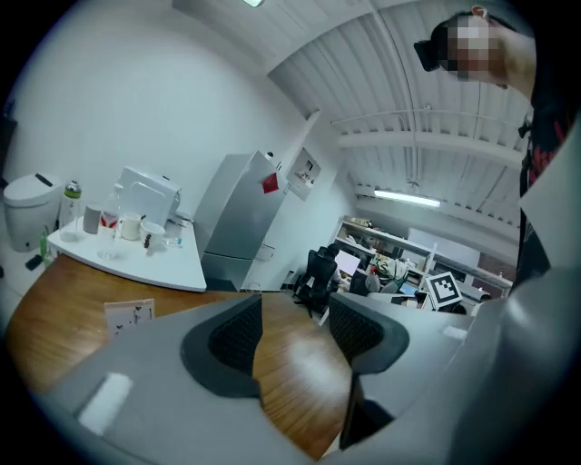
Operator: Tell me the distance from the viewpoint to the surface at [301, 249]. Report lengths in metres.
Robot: 2.379 metres
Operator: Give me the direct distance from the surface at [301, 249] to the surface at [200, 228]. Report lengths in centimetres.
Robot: 167.5 centimetres
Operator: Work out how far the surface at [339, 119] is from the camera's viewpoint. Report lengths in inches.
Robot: 70.1 inches
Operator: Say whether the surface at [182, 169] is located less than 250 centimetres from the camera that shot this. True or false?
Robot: true
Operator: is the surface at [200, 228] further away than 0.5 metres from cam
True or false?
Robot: true
